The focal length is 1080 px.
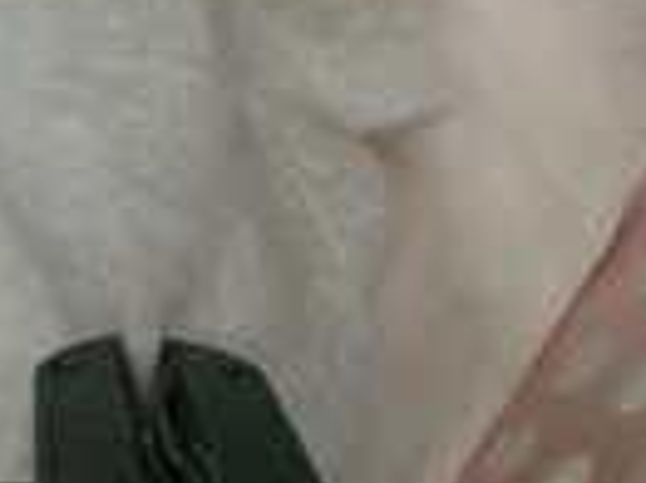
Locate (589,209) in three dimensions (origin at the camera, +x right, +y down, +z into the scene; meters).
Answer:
(0.036, -0.004, 0.169)

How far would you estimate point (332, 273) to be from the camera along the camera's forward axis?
0.133m

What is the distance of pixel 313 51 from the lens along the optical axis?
143 millimetres

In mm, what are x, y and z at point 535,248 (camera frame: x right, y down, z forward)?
(29, 2, 167)

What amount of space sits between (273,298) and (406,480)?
0.044 m

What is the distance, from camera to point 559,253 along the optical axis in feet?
0.550

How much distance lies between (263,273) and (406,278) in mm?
38

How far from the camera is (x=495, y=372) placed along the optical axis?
162 millimetres

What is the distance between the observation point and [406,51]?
0.157 m

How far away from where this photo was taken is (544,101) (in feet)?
0.549

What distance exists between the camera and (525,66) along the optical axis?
0.547ft

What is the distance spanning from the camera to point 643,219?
17.0 centimetres

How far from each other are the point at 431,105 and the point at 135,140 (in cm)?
5.0

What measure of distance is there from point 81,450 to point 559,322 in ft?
0.321

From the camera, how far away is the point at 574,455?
14.1 centimetres

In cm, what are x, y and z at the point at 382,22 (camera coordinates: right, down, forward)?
(0.7, -2.9, 15.2)

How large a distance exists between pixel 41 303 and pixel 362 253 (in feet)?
0.129
